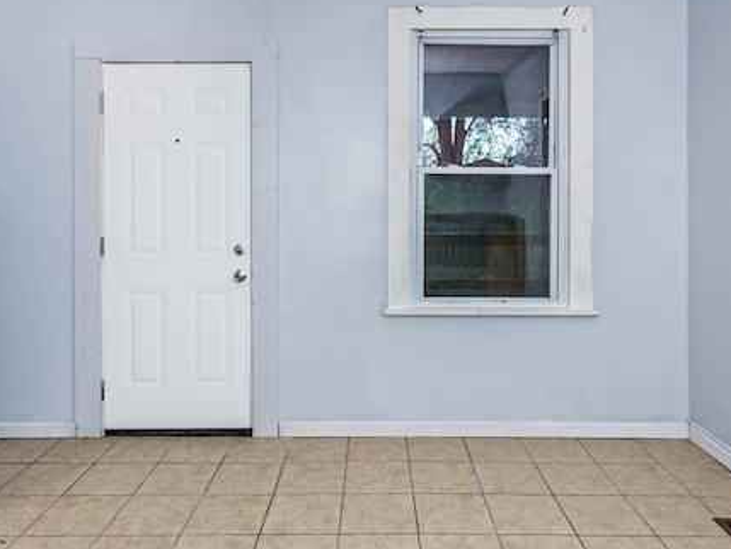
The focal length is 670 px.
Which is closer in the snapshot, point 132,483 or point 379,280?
point 132,483

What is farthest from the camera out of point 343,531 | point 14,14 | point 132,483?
point 14,14

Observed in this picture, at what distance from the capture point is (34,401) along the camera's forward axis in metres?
3.72

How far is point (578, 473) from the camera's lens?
326cm

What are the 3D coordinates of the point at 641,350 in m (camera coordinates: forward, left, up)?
(3.76, -1.53, -0.42)

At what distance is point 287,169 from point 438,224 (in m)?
0.90

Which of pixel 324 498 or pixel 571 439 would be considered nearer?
pixel 324 498

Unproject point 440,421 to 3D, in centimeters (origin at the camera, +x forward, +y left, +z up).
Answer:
(376, -42, -83)

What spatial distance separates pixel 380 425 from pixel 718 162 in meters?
2.21

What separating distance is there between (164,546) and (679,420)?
9.24ft

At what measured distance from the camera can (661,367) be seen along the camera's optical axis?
3.76m

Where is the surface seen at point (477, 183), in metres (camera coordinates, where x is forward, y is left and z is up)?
(3.77, -0.63, 0.51)

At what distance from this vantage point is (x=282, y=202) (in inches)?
146

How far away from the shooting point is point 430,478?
3.17m

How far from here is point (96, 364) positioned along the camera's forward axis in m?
3.71

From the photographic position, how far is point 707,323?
3533 mm

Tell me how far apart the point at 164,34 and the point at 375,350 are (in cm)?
209

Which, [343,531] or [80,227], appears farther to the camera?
[80,227]

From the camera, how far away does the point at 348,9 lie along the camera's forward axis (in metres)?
3.67

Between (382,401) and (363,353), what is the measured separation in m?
0.29

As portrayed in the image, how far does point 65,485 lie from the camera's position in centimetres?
306

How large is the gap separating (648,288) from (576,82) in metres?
1.20

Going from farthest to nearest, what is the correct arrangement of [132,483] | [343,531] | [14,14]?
[14,14], [132,483], [343,531]
